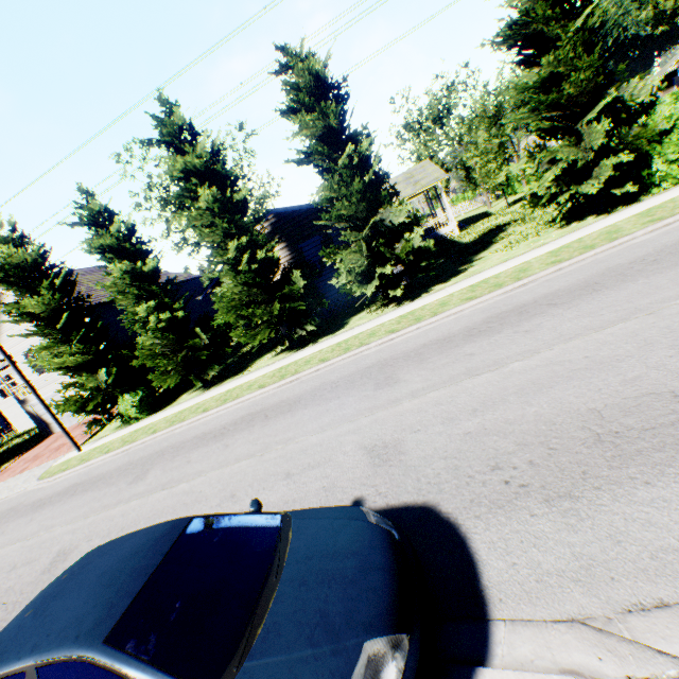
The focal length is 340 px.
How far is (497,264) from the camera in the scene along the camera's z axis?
43.1 feet

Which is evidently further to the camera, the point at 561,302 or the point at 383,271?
the point at 383,271

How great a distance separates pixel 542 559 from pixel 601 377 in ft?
10.1

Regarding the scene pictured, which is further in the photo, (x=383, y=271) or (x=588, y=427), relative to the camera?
(x=383, y=271)

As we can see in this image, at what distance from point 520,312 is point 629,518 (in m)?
6.03

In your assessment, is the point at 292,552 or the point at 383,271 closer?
the point at 292,552

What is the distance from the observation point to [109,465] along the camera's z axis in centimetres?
1305

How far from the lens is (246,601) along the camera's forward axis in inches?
108

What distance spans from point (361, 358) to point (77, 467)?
13546 mm

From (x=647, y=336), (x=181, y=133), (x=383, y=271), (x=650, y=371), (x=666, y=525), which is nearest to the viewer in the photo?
(x=666, y=525)

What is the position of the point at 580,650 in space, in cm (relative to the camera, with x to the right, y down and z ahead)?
(176, 227, 247)

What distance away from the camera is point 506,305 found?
927 cm

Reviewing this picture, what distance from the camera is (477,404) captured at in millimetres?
5738

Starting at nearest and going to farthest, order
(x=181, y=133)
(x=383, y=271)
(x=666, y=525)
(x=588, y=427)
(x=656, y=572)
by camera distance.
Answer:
(x=656, y=572) < (x=666, y=525) < (x=588, y=427) < (x=383, y=271) < (x=181, y=133)

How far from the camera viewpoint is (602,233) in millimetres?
10664

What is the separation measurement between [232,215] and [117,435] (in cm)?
1234

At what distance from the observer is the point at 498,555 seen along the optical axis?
335cm

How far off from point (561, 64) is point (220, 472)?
1607 cm

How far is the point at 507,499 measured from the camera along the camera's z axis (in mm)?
3861

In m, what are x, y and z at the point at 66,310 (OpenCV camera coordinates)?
(-14.41, -1.54, 17.91)

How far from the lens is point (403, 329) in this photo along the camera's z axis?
36.6ft

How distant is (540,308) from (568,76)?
9.41m

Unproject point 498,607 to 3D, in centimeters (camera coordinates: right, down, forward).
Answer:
(138, 233, 295)
